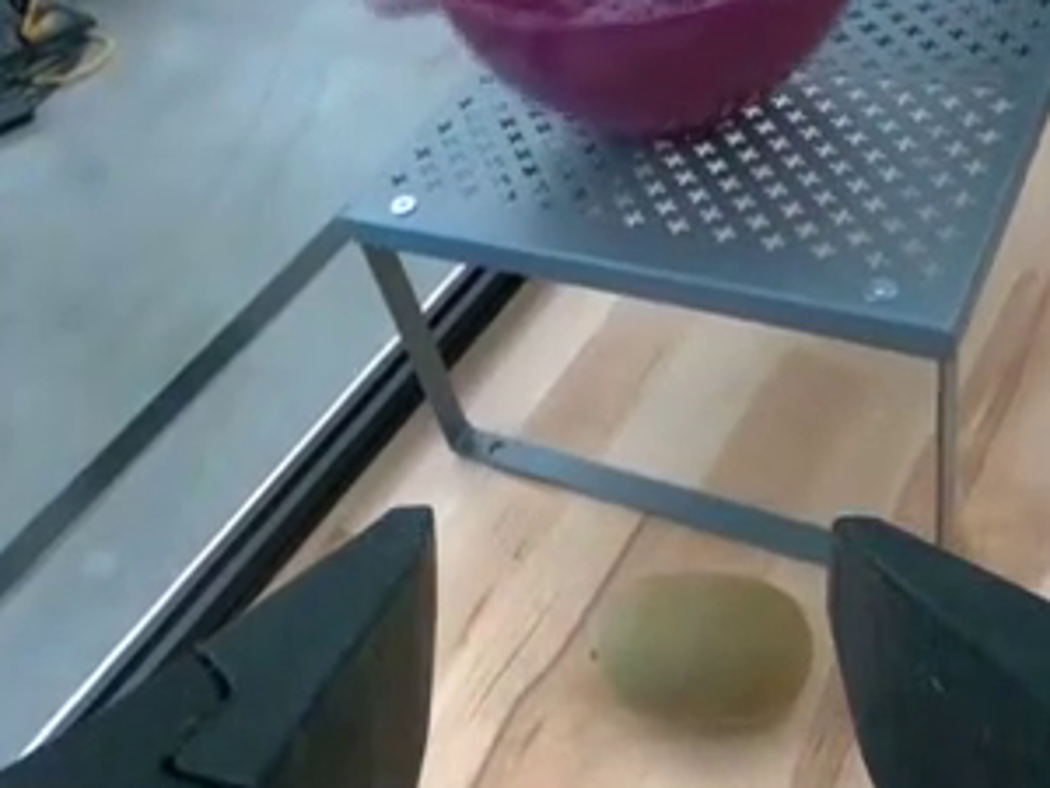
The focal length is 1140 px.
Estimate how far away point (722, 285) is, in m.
0.341
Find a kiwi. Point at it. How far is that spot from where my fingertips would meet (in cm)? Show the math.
Where the fingertips would meet: at (636, 559), depth ≈ 11.0 cm
Kiwi: at (705, 649), depth ≈ 36.2 cm
Ahead = object depth − fingertip depth = 36.2 − 11.0 = 25.2 cm
Right of the fingertips ≈ 4.5 cm
Down from the fingertips ≈ 7.3 cm
Straight-line distance = √(ahead² + right² + down²) = √(25.2² + 4.5² + 7.3²) = 26.6 cm
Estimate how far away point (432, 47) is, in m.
2.487
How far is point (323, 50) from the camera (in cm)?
260.7
